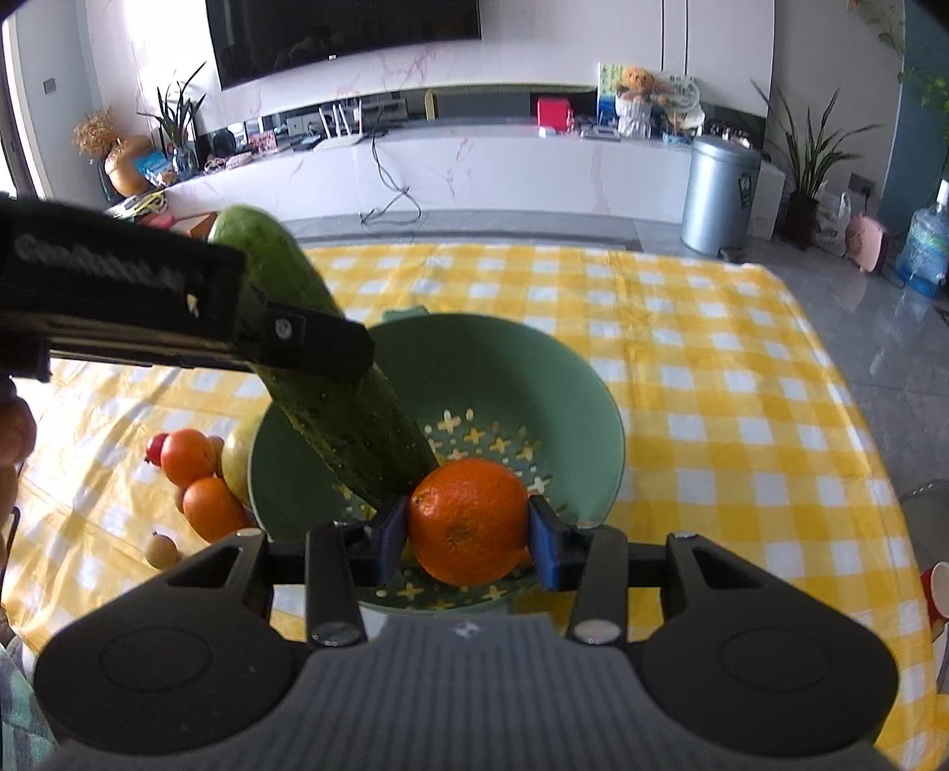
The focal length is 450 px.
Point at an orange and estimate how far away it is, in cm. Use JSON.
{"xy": [468, 519], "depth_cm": 11.9}
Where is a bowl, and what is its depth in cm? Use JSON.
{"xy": [569, 391], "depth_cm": 26.4}
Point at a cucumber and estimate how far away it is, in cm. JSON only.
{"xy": [350, 408], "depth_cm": 14.7}
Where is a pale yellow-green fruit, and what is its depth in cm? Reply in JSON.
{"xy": [236, 463], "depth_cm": 24.6}
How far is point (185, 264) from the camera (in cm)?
6.4
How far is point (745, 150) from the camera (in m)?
1.08
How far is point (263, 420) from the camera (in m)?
0.23
